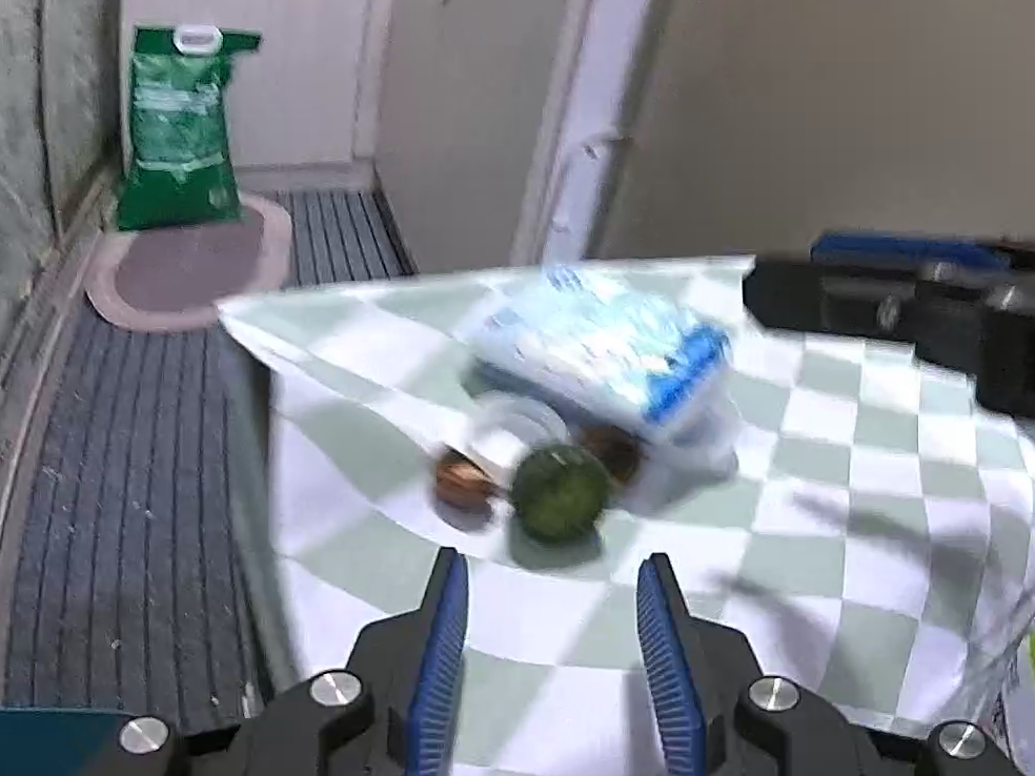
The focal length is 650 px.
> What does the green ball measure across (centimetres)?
2.3
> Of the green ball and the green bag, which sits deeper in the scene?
green bag
